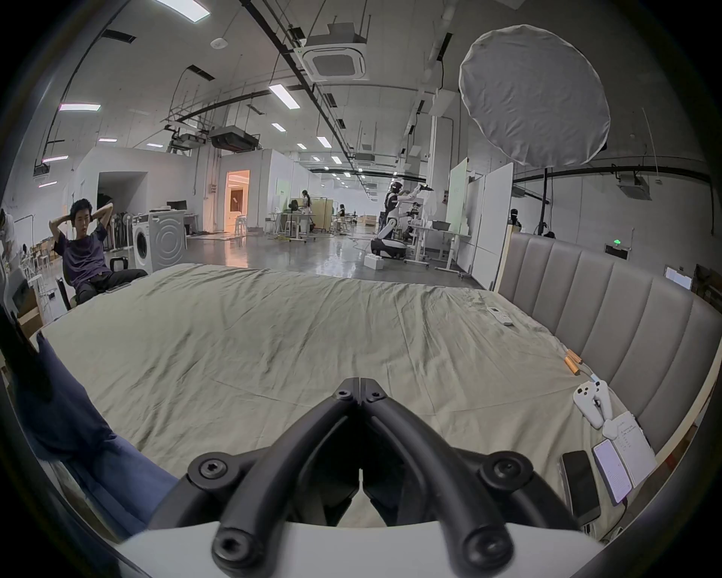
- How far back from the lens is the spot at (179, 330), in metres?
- It's about 0.432 metres away.
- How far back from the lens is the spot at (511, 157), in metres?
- It's about 0.866 metres away.
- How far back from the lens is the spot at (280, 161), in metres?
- It's about 6.250 metres away.
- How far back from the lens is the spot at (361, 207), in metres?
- It's about 6.822 metres away.
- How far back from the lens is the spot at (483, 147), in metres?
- It's about 5.243 metres away.
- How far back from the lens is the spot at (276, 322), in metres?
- It's about 0.559 metres away.
